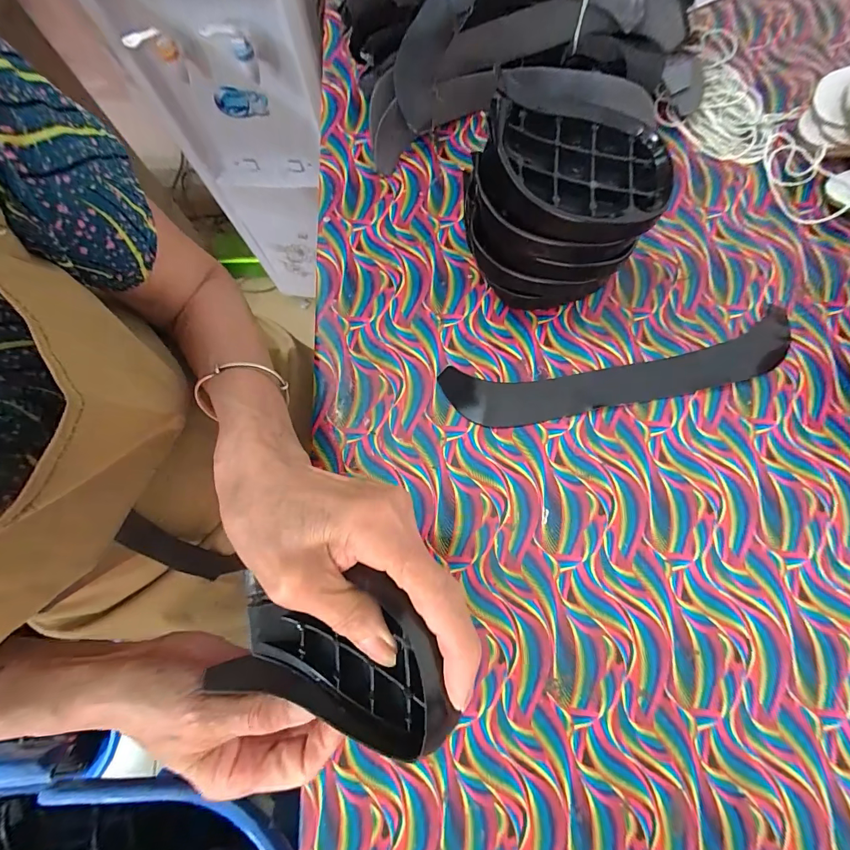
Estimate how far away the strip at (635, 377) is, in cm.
32.5
